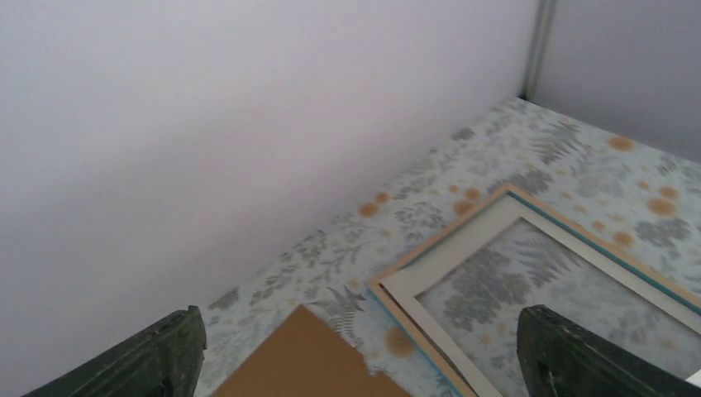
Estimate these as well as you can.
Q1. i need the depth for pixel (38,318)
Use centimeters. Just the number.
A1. 43.8

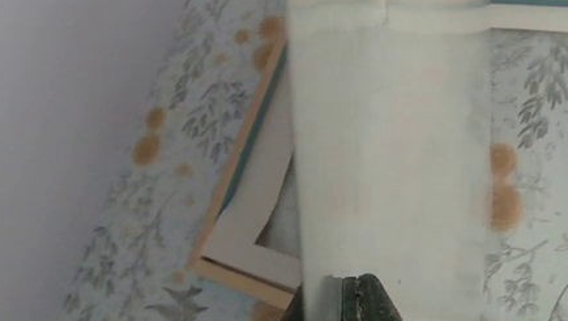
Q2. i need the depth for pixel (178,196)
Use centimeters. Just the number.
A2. 62.9

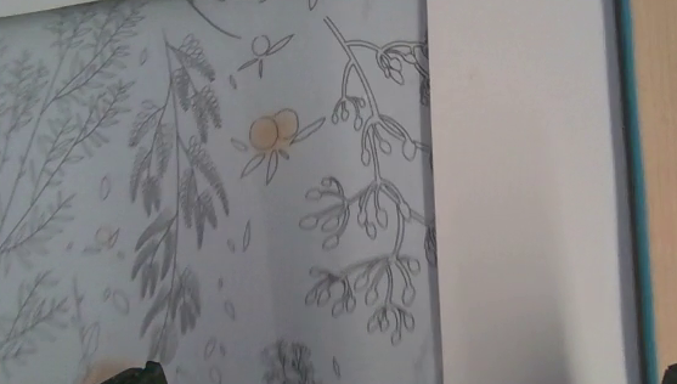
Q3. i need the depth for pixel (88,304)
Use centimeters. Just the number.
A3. 18.8

